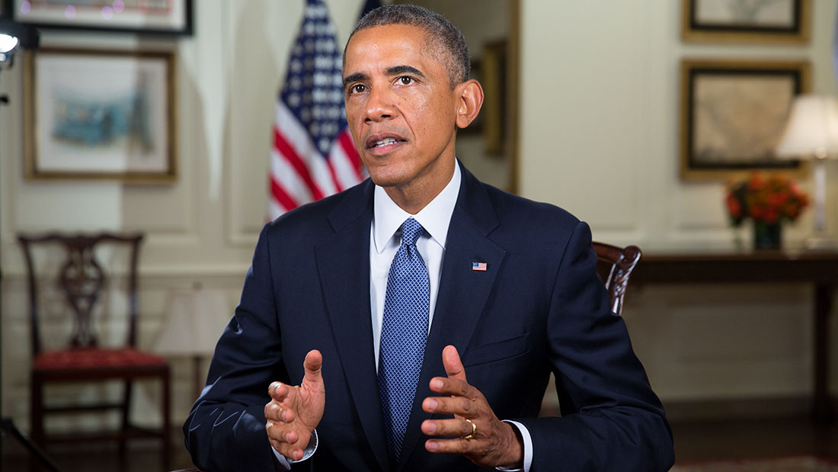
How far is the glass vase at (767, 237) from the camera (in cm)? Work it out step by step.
Opposite edges: (753, 236), (782, 236)
Physical span ≈ 15.5 cm
Span in pixels = 782 − 753 = 29 px
Focal length ≈ 860 px
Distance = focal length × physical span / span in pixels = 860 × 15.5 / 29 = 459.7 cm
